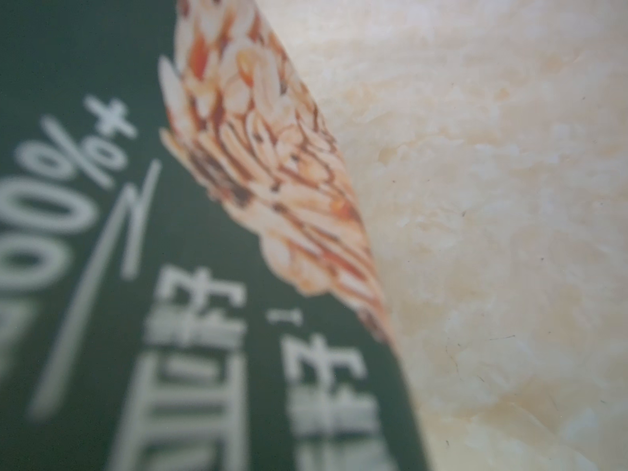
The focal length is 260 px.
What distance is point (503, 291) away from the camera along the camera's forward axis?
19.1 centimetres

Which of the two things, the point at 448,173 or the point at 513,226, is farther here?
the point at 448,173

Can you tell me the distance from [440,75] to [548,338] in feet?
0.732

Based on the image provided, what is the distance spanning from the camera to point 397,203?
22.8cm

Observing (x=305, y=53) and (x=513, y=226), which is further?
(x=305, y=53)

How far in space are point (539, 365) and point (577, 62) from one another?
0.238 metres

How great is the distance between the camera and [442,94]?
260mm

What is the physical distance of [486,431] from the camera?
164mm

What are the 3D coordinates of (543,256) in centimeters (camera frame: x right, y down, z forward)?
(15.7, 1.4, 19.6)

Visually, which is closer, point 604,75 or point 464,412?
point 464,412

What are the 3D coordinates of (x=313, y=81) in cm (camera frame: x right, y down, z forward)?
(-0.2, -15.6, 29.5)

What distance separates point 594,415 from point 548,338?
0.132 ft

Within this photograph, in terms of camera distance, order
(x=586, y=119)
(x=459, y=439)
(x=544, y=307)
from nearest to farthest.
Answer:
(x=459, y=439) → (x=544, y=307) → (x=586, y=119)

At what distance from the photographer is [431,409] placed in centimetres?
17.2

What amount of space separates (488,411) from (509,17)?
325mm

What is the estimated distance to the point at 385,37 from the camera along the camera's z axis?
0.300 m

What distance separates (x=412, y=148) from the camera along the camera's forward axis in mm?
244

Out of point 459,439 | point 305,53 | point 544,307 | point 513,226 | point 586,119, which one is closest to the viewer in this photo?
point 459,439

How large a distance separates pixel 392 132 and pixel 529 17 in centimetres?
16.6

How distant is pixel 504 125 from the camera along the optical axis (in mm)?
238

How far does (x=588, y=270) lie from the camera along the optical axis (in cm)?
18.9

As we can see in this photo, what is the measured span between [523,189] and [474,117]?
0.237 feet

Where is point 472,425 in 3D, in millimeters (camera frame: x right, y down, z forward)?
(96, 109, 166)
